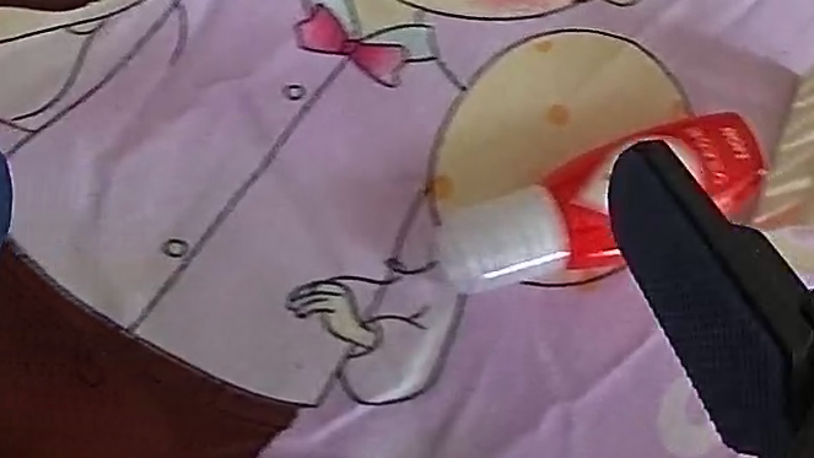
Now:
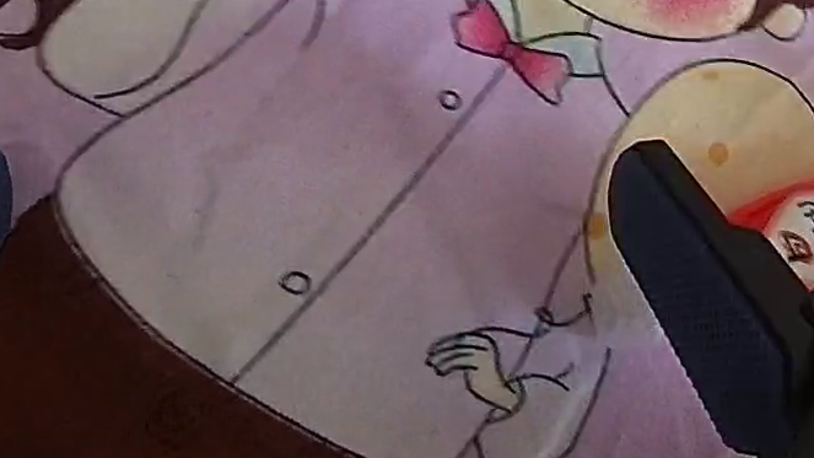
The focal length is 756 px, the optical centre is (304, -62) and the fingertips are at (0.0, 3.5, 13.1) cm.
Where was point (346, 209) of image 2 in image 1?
[212, 187]
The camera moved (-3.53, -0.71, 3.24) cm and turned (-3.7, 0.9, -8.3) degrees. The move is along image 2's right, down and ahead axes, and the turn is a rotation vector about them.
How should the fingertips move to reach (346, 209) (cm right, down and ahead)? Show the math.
Match in image 1: (212, 187)
Lens distortion: small
Without the rotation = (212, 187) rotated by (3.7, -0.9, 8.3) degrees = (171, 118)
Disparity in x = 171 − 346 = -175 px
Pixels from centre = 171 − 304 = -133 px
Depth = (focal length × move right − pixels from centre × move ahead) / disparity = (756 × (-3.53) − (-133) × 3.24) / (-175) = (-2668.68 − (-430.92)) / (-175) = -2237.76 / (-175) = 12.8 cm
Right of the camera ≈ 0.7 cm
Down from the camera ≈ 4.8 cm
Offset = (right, down, depth) − fingertips = (0.7, 4.8, 12.8) − (0.0, 3.5, 13.1) = (0.7, 1.3, -0.3) cm
Between the fingers? maybe
